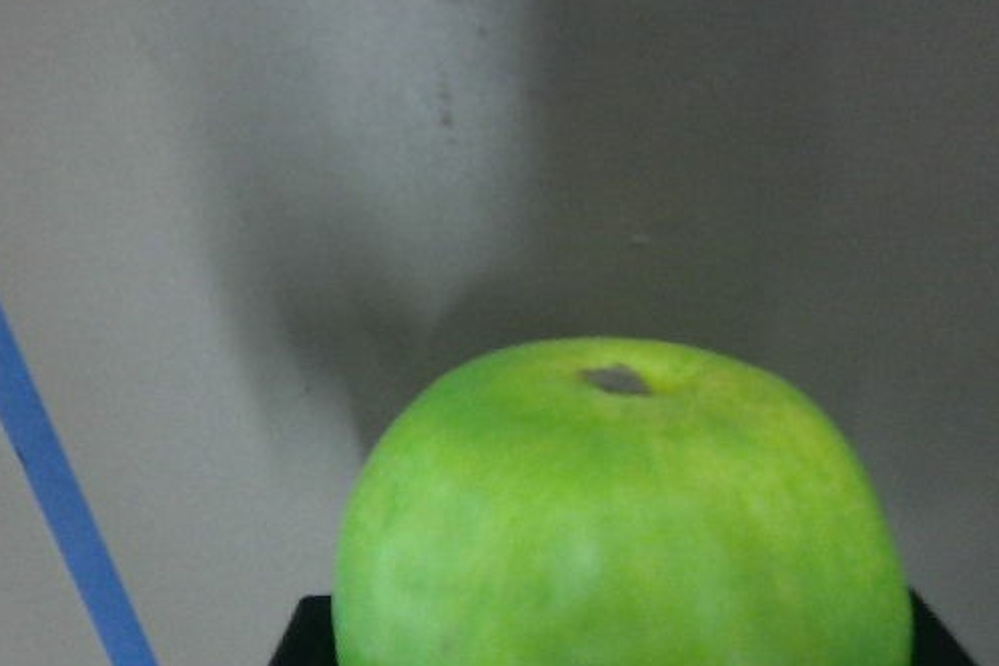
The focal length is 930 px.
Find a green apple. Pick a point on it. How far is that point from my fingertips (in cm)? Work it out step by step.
Where the fingertips would meet: pixel (601, 620), depth ≈ 16.0 cm
Green apple: pixel (624, 564), depth ≈ 11.3 cm
Forward = object depth - fingertip depth = 11.3 - 16.0 = -4.7 cm
Right of the fingertips ≈ -0.1 cm
Down from the fingertips ≈ -2.4 cm
Distance = √(forward² + right² + down²) = √((-4.7)² + (-0.1)² + (-2.4)²) = 5.3 cm
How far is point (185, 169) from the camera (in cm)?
15.5
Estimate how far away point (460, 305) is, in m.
0.162
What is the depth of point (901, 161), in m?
0.150
